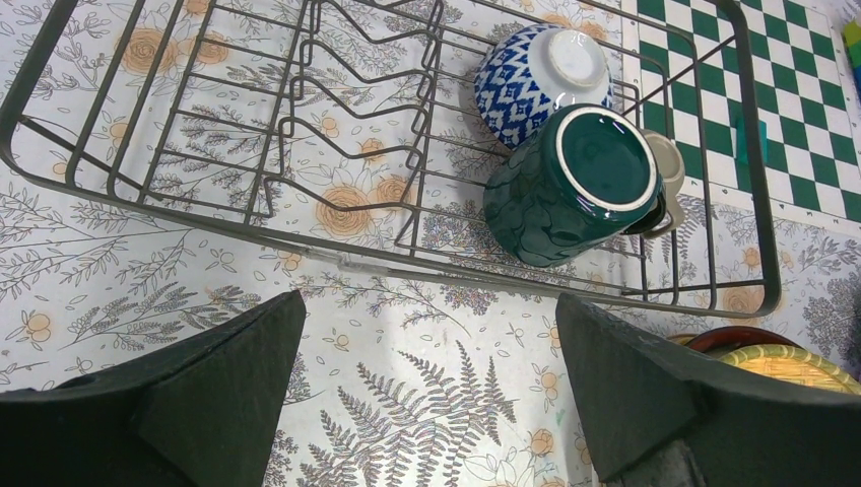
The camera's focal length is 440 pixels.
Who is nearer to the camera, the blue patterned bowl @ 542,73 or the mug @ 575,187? the mug
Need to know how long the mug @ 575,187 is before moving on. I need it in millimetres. 116 mm
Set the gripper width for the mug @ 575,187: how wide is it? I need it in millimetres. 78 mm
